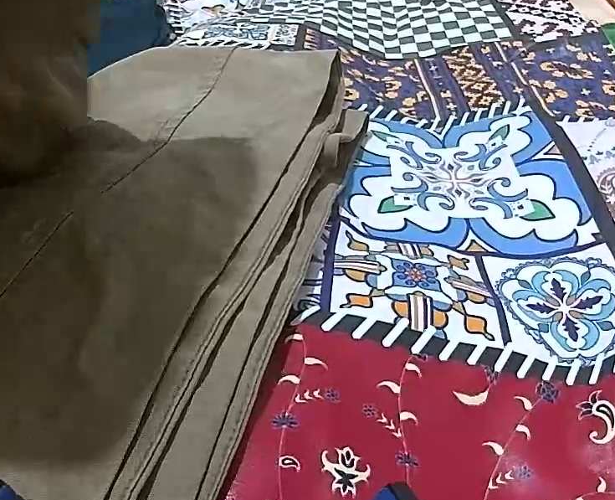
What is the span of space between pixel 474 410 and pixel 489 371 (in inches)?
0.69

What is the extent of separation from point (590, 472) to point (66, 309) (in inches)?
6.56

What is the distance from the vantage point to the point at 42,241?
153 mm

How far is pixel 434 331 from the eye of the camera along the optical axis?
0.172 metres

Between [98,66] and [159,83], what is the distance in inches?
9.38

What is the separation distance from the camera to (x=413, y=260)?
20.5cm

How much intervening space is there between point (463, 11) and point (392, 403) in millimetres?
428

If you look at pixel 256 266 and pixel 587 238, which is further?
pixel 587 238

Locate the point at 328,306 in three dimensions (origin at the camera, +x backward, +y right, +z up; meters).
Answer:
(-0.174, 0.007, -0.019)

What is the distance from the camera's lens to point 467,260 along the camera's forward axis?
0.219 metres

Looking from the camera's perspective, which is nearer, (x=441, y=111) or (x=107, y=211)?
(x=107, y=211)

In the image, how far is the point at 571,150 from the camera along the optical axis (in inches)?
9.96

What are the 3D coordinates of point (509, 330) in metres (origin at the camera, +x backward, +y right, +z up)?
(-0.179, 0.075, -0.026)

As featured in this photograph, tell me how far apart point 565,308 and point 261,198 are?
0.127m

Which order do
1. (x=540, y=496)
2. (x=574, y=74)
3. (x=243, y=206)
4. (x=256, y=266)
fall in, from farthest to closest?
(x=574, y=74)
(x=243, y=206)
(x=256, y=266)
(x=540, y=496)

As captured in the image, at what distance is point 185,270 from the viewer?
0.519ft

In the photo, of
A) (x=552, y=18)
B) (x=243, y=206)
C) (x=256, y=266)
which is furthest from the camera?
(x=552, y=18)

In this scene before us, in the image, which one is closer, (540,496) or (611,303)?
(540,496)

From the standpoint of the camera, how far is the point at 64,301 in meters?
0.138

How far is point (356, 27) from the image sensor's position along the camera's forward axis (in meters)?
0.456

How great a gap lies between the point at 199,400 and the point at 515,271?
149 mm

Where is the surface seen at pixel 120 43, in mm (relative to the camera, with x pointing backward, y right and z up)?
(-489, -180, 224)

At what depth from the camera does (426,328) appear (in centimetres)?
17.2
